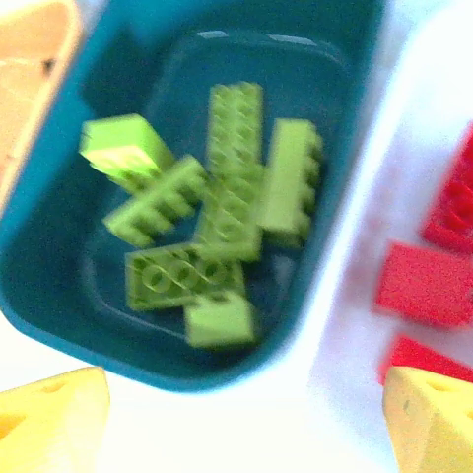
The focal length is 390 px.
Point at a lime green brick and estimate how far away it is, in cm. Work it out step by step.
Position in the image: (168, 201)
Opposite edges: (120, 238), (205, 172)
Span in pixels = sqrt((205 - 120)^2 + (238 - 172)^2) = 108 px
Real span ≈ 6.3 cm
Distance = focal length * real span / span in pixels = 390 * 6.3 / 108 = 22.8 cm
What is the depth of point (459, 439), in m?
0.063
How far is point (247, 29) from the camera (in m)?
0.271
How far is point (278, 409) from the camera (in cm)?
20.5
